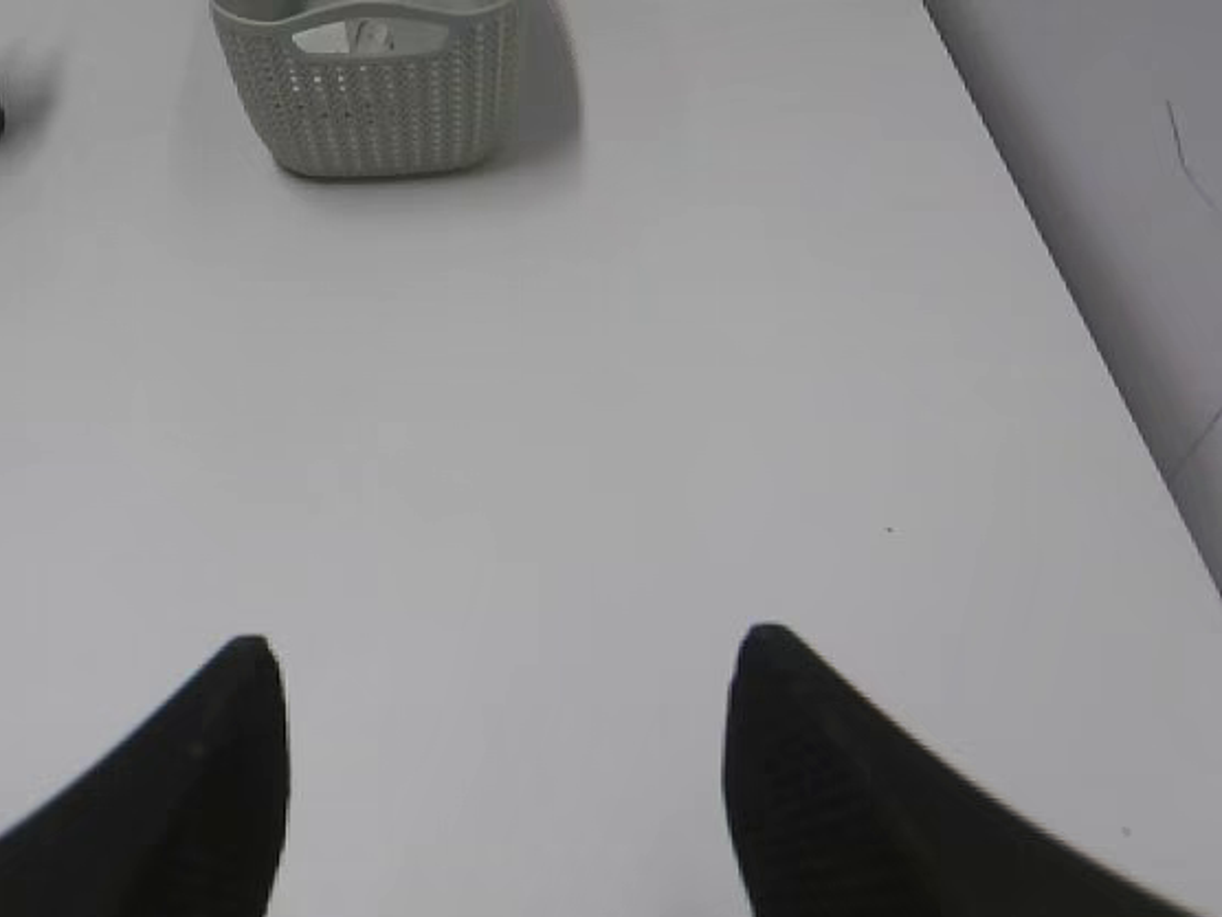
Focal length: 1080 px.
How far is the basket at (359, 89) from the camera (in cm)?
49.5
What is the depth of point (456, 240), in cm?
50.6
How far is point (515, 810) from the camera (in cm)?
33.8
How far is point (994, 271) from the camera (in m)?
0.486
